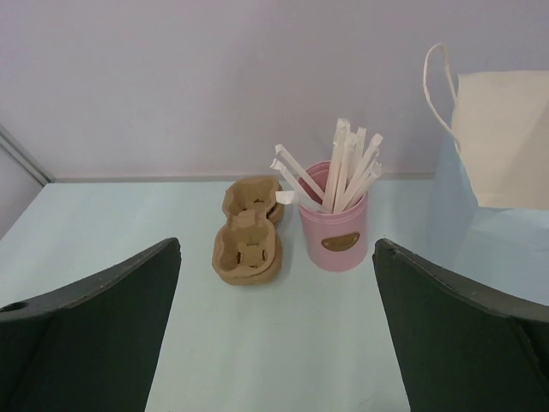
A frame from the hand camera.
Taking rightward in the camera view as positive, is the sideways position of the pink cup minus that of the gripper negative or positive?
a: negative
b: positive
b
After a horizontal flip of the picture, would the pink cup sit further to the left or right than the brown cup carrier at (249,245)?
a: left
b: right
a
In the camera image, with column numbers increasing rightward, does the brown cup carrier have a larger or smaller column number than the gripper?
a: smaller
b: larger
a
